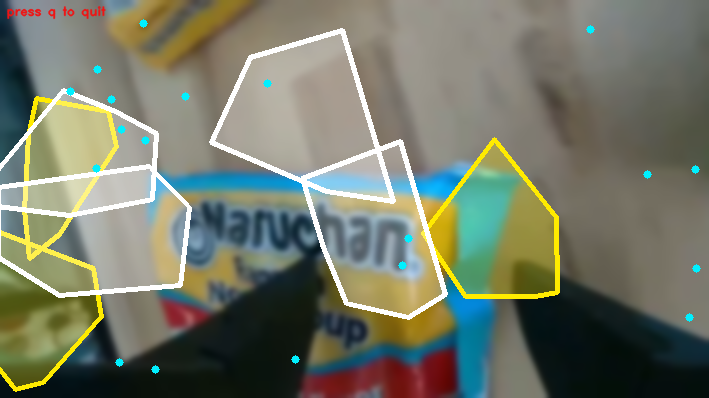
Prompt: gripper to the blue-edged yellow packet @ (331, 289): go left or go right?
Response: Left

